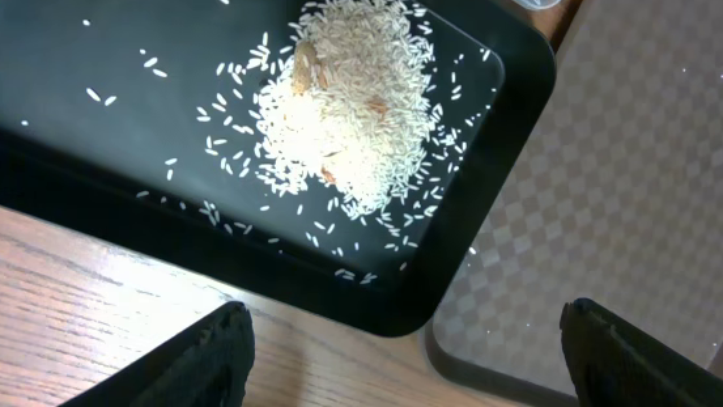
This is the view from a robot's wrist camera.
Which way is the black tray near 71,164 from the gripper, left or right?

Looks like left.

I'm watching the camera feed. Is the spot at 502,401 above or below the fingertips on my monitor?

The spot at 502,401 appears below the fingertips in the photo.

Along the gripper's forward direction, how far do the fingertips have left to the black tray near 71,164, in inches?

The black tray near 71,164: 4.8 inches.

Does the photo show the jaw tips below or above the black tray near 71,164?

The jaw tips appear below the black tray near 71,164 in the photo.

